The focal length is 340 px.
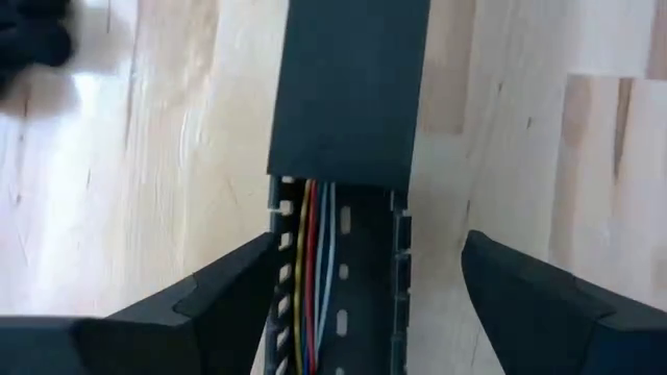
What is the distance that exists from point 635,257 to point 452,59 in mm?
129

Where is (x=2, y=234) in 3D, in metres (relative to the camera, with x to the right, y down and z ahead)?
(-0.196, 0.026, 0.197)

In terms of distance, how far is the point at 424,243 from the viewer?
0.555ft

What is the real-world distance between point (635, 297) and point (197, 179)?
226mm

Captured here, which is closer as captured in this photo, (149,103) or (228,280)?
(228,280)

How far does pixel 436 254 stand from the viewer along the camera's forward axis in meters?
0.168

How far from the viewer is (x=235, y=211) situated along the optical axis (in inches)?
7.10

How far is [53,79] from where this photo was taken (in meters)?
0.197

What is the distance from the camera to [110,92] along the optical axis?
19.2 cm

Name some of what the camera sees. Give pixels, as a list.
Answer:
- cables (310,271)
- duct (344,271)

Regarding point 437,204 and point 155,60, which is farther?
point 155,60

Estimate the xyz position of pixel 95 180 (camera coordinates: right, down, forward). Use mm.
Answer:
(-137, -6, 191)

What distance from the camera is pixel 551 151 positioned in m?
0.164

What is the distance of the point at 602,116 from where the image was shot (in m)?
0.162

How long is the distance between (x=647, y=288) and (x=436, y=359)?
0.105m

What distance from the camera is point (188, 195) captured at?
0.184 meters

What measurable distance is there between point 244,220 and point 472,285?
4.78 inches

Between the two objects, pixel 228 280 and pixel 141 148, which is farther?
pixel 141 148
